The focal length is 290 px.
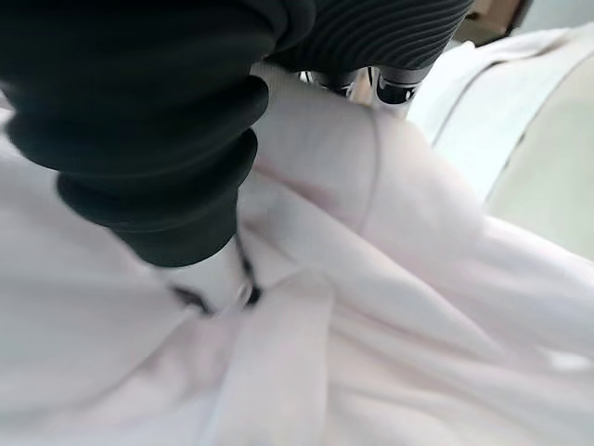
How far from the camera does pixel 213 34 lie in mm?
42

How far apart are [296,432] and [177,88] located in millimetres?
95

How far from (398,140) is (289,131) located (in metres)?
0.04

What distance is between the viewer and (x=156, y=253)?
7.1 centimetres

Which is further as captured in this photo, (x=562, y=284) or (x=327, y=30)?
(x=562, y=284)

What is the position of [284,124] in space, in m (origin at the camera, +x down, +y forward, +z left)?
(-0.036, 0.094, 0.000)

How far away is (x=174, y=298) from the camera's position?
0.329 feet

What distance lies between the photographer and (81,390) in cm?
8.9

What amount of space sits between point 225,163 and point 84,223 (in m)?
0.06

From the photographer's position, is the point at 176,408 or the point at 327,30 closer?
the point at 327,30

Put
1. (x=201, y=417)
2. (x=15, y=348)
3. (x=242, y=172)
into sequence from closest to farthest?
1. (x=242, y=172)
2. (x=201, y=417)
3. (x=15, y=348)

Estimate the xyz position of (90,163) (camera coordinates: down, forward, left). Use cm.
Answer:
(-1.1, 4.6, 3.1)

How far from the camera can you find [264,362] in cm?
9.2

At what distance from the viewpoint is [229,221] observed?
2.97 inches

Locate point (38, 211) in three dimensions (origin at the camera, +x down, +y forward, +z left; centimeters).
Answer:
(-0.8, 9.2, 7.9)

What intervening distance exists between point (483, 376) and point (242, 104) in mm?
113

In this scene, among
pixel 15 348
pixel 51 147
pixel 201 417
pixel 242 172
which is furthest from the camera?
pixel 15 348

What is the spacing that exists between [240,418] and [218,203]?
0.07m

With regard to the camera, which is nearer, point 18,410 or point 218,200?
point 218,200

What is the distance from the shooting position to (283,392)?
9.0 centimetres

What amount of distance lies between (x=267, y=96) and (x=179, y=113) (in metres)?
0.02

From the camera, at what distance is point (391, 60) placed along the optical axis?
80 mm

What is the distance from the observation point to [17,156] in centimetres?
9.3
